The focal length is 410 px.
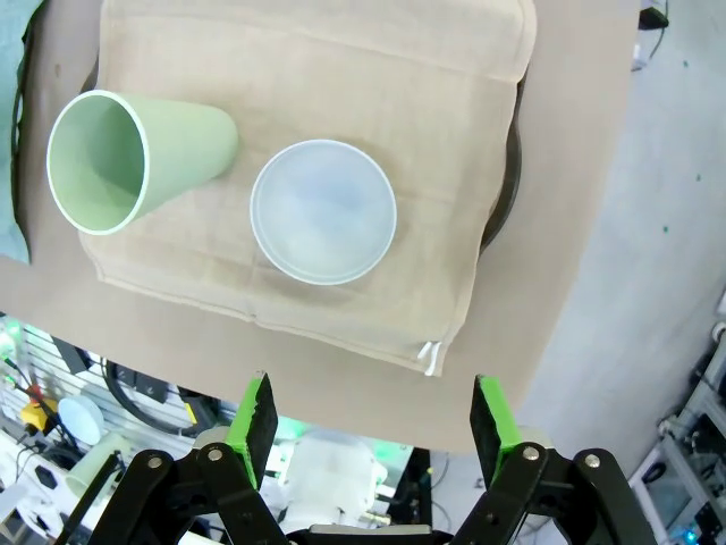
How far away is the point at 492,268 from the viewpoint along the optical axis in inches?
14.66

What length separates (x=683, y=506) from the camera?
167.7 cm

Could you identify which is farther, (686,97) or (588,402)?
(588,402)

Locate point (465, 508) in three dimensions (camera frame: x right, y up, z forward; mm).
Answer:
(479, -1072, 1711)

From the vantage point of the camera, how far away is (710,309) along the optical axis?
124.7 cm

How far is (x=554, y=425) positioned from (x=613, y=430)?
1.031 ft

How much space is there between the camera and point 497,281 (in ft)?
1.236

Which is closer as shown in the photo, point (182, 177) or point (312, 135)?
point (182, 177)

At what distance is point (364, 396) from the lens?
43.8cm

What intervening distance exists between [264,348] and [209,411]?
27.8 cm

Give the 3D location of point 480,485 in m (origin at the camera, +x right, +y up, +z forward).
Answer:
(0.520, -0.915, 1.647)

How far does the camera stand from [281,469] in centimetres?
61.5

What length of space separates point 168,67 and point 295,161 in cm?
16.6

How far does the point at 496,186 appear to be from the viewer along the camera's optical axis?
32.8cm

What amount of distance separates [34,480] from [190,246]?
3.283 feet

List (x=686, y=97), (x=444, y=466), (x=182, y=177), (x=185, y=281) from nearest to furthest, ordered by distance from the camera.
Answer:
(x=182, y=177), (x=185, y=281), (x=686, y=97), (x=444, y=466)

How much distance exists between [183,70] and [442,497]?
1878 millimetres

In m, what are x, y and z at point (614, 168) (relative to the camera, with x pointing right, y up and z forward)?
(0.804, 0.360, 1.127)

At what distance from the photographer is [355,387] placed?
0.435 meters

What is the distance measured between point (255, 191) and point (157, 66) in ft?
0.571

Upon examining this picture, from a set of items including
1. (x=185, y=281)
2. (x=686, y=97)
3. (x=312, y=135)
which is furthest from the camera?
(x=686, y=97)

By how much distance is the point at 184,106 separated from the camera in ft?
0.870

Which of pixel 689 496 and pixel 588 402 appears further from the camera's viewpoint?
pixel 689 496
